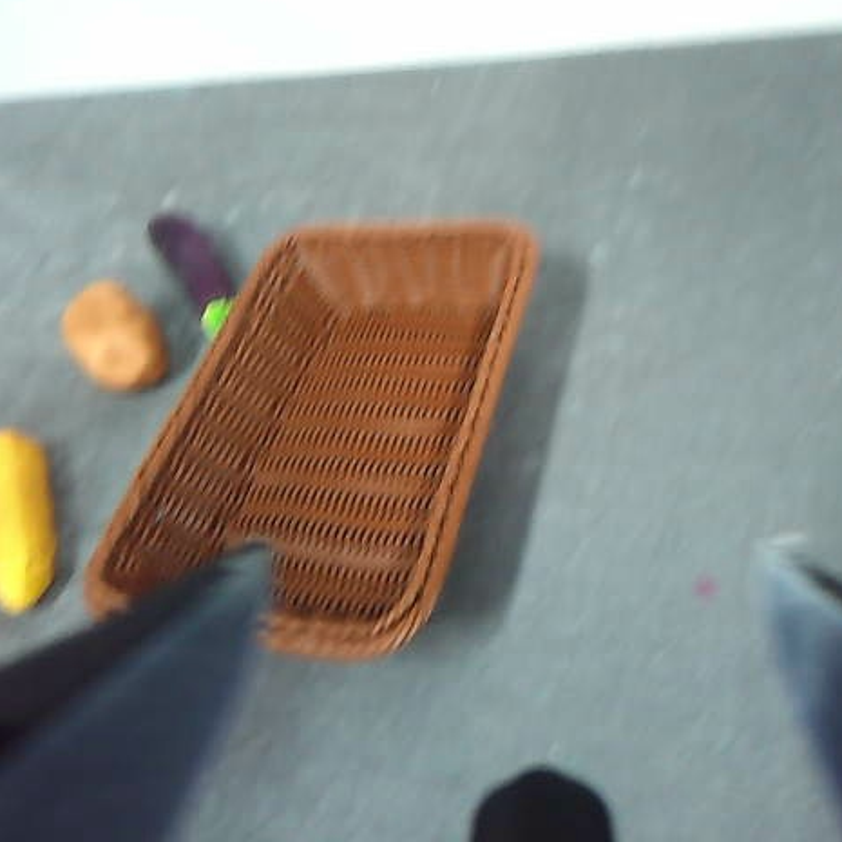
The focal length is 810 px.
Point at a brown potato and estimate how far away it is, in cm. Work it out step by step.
Location: (113, 335)
Edges: (74, 298), (157, 381)
Size in pixels = √((157 - 74)² + (381 - 298)²) = 117 px
Physical size ≈ 7.8 cm
Distance = focal length × physical size / size in pixels = 810 × 7.8 / 117 = 54.0 cm
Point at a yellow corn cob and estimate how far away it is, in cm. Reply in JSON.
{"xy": [4, 480], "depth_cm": 49.8}
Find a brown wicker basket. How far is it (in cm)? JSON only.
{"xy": [323, 435], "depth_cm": 51.6}
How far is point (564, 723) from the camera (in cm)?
38.6
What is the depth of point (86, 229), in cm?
71.0
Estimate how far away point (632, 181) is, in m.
0.61
